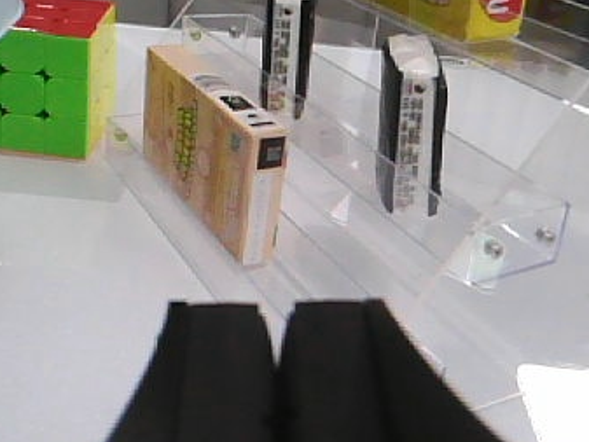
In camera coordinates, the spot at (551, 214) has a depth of 38.1 centimeters.
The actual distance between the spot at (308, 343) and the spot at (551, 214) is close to 29.7 centimeters.
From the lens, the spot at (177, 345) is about 10.4 centimeters away.
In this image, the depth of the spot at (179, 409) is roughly 9.2 centimeters.
